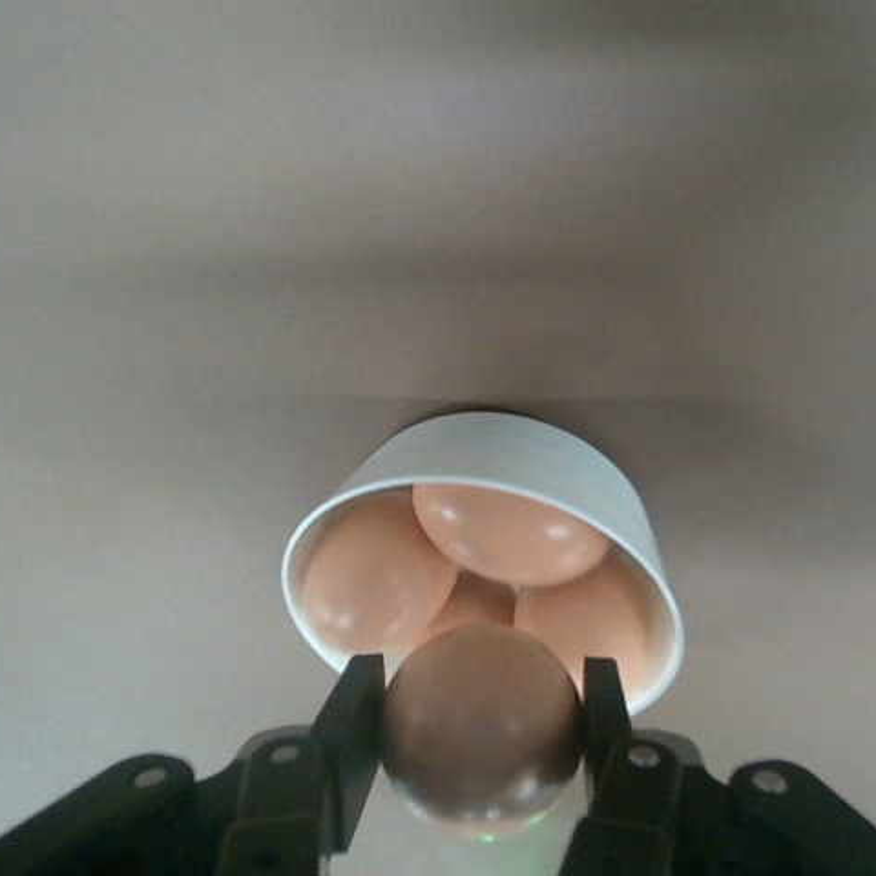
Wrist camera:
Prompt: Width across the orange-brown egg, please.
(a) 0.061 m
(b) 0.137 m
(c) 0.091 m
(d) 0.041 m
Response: d

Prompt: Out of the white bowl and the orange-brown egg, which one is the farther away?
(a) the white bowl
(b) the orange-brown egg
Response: a

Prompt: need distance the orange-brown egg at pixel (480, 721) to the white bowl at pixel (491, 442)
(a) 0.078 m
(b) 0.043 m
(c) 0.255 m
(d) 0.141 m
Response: a

